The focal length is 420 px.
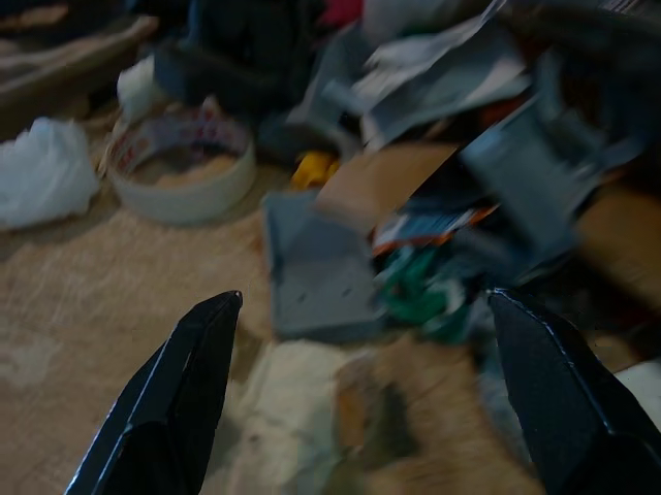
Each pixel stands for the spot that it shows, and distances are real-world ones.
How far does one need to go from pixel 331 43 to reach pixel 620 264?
0.596 feet

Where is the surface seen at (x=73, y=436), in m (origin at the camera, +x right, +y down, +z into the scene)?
(-0.082, 0.063, 0.133)

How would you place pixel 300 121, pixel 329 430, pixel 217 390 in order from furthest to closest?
pixel 300 121, pixel 329 430, pixel 217 390

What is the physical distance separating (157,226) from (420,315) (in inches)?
5.59

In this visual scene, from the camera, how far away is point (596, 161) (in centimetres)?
17.7

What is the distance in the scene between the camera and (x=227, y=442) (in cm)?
12.5

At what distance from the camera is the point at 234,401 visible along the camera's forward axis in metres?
0.136

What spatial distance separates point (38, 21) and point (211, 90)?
0.347 m

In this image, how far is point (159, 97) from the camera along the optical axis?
247 mm

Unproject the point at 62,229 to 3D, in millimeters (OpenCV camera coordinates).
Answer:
(-139, -6, 216)

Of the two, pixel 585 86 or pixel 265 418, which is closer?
pixel 265 418

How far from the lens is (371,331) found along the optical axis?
156 millimetres

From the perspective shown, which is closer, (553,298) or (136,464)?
(136,464)

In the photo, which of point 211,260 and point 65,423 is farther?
point 211,260

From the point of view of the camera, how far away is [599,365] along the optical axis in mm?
74

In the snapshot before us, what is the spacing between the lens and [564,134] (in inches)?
6.95

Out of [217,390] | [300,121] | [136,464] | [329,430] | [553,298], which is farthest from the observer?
[300,121]

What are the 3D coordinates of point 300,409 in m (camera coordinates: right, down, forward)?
(-0.009, 0.052, 0.127)

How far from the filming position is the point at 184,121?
266 mm

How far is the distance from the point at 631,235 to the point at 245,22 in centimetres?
20.6

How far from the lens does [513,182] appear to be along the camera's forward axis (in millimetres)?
141

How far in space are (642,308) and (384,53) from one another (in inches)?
6.63

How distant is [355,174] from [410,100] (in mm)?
59
